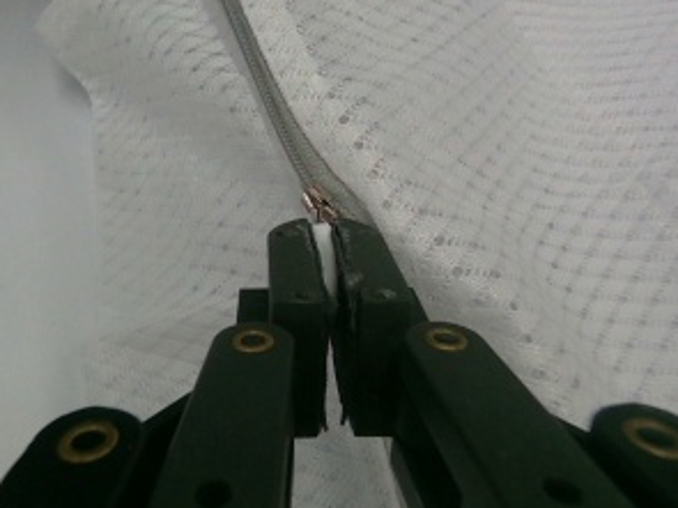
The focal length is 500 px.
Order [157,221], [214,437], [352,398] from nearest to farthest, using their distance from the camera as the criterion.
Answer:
[214,437], [352,398], [157,221]

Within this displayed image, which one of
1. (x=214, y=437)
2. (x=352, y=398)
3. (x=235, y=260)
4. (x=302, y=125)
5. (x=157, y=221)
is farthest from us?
(x=157, y=221)

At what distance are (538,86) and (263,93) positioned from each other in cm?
10.0

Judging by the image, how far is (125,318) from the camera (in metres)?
0.144

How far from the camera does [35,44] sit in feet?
0.675

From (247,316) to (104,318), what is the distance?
8.4cm

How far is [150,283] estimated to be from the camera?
143mm

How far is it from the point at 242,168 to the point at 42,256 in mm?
81

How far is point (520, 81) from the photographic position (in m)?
0.168

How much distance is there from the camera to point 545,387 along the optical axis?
0.107 metres

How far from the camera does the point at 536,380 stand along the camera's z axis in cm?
10.7

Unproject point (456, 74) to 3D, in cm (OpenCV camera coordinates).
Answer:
(3.6, -5.6, 15.9)

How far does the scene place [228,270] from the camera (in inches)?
5.16

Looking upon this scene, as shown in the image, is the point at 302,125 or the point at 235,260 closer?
the point at 302,125

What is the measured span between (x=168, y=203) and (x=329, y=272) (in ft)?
0.261

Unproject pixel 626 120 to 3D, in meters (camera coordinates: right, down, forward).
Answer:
(0.086, -0.040, 0.158)

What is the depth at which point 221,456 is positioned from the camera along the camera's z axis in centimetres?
5.1

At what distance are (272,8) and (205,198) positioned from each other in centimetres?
5.4

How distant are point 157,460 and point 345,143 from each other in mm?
69

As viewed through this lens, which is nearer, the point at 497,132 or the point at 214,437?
the point at 214,437

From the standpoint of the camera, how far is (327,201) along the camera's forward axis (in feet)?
0.355

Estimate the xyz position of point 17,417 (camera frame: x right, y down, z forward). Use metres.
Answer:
(-0.092, 0.047, 0.135)

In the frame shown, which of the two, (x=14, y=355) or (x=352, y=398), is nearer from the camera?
(x=352, y=398)
